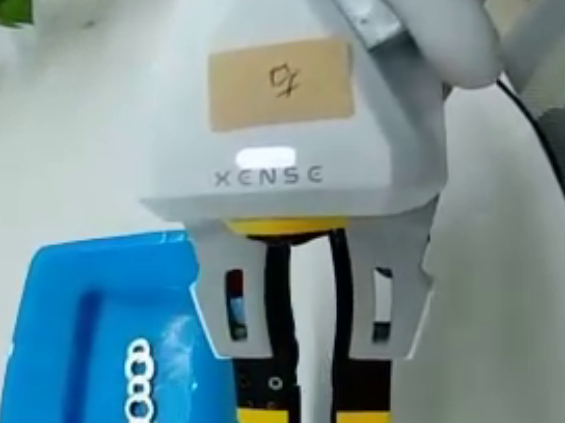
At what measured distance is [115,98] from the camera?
0.412 meters

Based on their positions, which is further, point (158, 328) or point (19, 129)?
point (19, 129)

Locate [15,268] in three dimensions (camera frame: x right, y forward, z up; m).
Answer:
(-0.216, 0.305, -0.040)

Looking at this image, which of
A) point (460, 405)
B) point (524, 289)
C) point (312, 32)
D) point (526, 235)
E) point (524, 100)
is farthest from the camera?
point (524, 100)

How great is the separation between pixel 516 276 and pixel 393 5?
8.71 inches

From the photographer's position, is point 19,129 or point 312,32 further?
point 19,129

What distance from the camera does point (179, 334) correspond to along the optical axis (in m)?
0.249

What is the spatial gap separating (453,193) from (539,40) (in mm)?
199

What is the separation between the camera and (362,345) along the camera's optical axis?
0.487 ft

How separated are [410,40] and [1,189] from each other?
1.359ft

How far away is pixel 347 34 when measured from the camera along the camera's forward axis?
76 millimetres

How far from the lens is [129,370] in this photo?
0.237m

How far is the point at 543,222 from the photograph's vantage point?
0.260 meters

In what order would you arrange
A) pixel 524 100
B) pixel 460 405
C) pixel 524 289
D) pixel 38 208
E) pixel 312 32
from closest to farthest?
pixel 312 32
pixel 460 405
pixel 524 289
pixel 38 208
pixel 524 100

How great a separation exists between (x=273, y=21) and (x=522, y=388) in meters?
0.223

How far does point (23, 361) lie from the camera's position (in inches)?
8.10

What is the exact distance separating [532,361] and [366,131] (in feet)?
0.679

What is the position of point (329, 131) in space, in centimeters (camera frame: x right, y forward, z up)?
(0.8, 7.5, 1.4)

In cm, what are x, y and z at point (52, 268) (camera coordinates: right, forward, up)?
(-14.1, 24.2, -3.1)

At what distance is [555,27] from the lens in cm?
31.5

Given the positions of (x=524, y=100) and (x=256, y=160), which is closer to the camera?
(x=256, y=160)

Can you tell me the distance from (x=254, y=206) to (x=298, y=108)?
20 mm

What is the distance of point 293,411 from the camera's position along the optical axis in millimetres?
158
